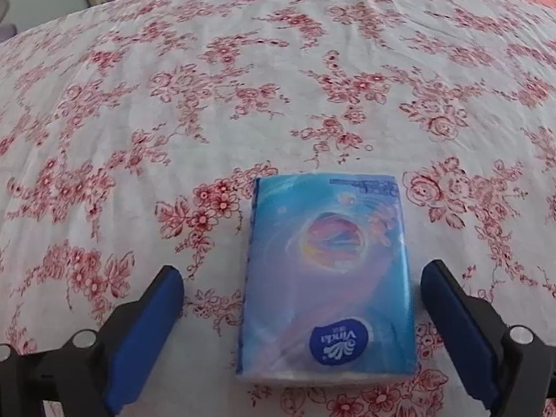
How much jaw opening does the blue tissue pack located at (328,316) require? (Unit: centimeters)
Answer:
approximately 5.0 cm
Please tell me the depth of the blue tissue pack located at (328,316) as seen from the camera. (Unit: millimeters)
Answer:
approximately 89 mm
